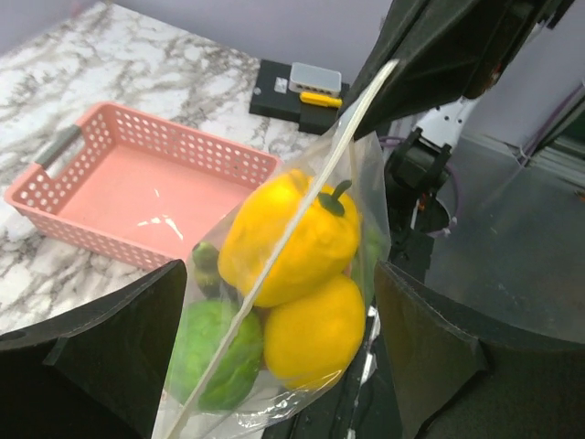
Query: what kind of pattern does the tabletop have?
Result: white and grey marble
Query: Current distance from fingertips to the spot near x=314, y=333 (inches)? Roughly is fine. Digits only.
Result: 4
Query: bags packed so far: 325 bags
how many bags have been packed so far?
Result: 325 bags have been packed so far.
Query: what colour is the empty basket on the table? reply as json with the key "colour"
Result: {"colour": "pink"}
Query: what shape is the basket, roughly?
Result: rectangular
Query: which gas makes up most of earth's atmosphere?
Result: nitrogen
